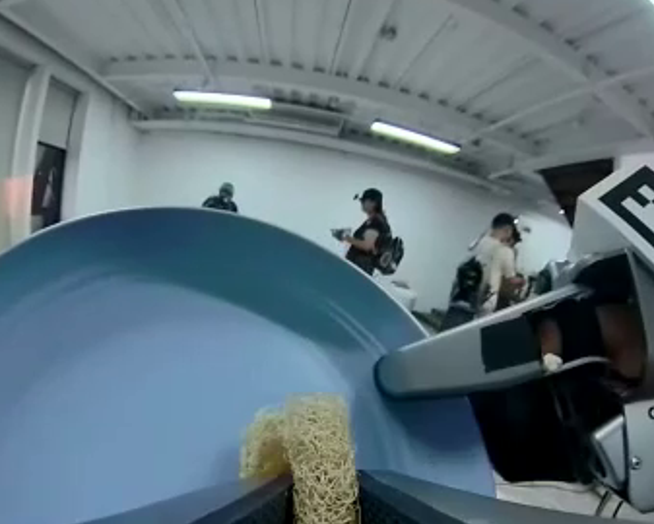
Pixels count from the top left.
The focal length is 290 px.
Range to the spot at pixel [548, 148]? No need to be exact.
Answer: approx. 3.4 m
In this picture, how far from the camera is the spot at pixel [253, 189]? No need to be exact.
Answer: approx. 4.5 m
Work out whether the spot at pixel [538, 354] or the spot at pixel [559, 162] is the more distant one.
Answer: the spot at pixel [559, 162]
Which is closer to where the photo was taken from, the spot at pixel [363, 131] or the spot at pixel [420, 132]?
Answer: the spot at pixel [420, 132]
